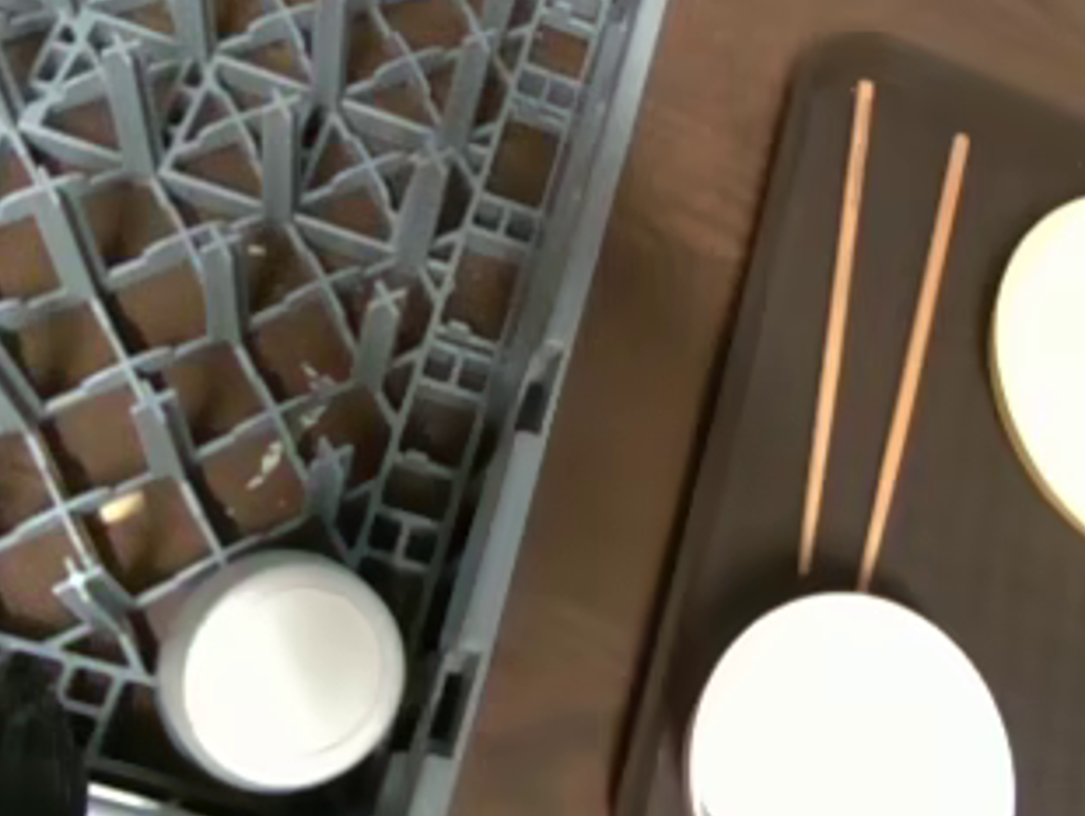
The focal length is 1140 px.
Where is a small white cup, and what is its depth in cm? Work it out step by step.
Position in the image: (285, 670)
Opposite edges: (155, 672), (404, 672)
Span in pixels = 404 - 155 = 249 px
Physical span ≈ 6.5 cm
Depth = focal length × physical span / span in pixels = 1140 × 6.5 / 249 = 29.8 cm
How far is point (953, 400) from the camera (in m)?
0.50
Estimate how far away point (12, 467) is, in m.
0.38
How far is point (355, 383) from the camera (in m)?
0.42
